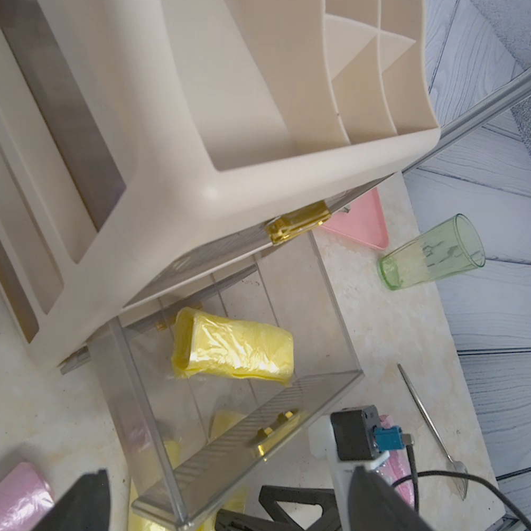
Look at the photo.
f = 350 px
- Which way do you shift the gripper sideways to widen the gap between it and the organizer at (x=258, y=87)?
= left
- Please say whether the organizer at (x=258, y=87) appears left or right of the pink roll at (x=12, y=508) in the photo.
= right
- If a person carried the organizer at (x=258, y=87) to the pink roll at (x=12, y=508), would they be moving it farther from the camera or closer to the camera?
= farther
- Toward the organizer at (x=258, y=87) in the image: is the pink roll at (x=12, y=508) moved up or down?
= up
